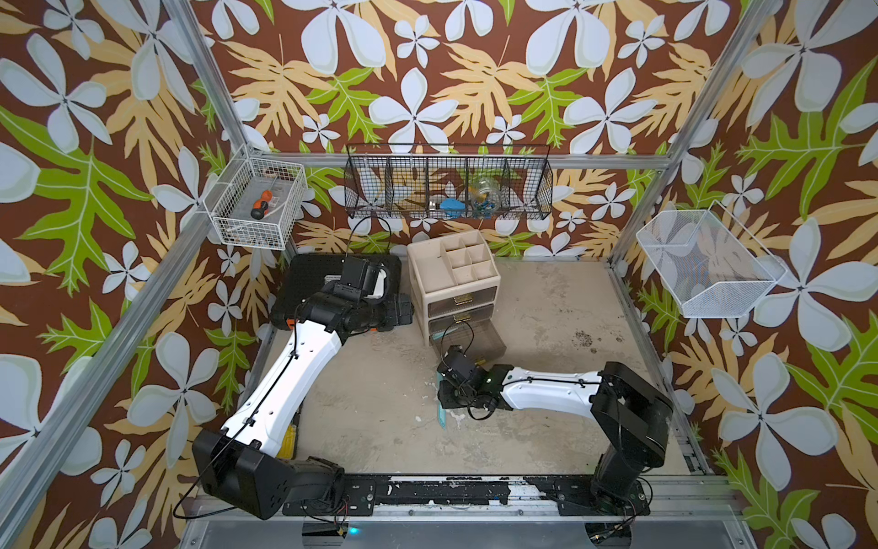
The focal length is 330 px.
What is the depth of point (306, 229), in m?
1.167
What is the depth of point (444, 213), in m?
0.941
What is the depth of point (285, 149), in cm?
94.3
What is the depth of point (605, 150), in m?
0.949
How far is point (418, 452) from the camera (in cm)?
82.6
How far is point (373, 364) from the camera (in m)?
1.000
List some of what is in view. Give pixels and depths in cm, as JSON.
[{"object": "blue item in basket", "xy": [452, 206], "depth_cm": 96.9}, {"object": "white mesh corner basket", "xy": [712, 265], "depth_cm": 82.4}]
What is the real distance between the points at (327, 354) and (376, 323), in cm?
16.9
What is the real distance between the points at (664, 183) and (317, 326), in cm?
105.7
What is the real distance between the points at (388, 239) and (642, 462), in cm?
98.2
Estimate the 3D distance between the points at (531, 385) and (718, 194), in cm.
69.4
